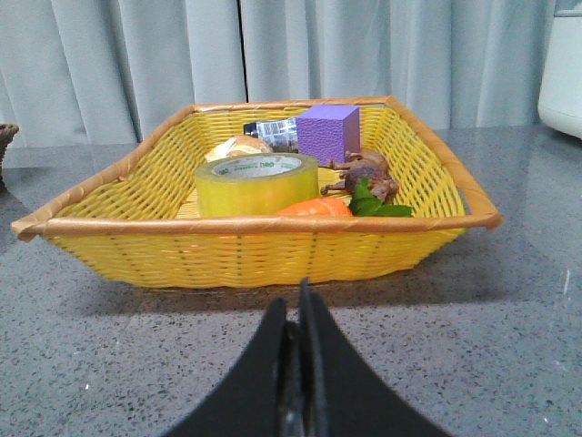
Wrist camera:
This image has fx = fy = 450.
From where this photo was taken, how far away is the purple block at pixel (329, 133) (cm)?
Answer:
51.6 cm or so.
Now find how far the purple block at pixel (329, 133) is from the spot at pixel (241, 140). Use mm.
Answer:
Around 102 mm, point to point.
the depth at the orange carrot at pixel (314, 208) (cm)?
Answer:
Around 32.8 cm.
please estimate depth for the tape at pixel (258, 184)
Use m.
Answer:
It's 0.353 m away.
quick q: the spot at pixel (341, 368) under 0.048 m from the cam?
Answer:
No
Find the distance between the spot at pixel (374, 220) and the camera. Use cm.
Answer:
The depth is 25.8 cm.
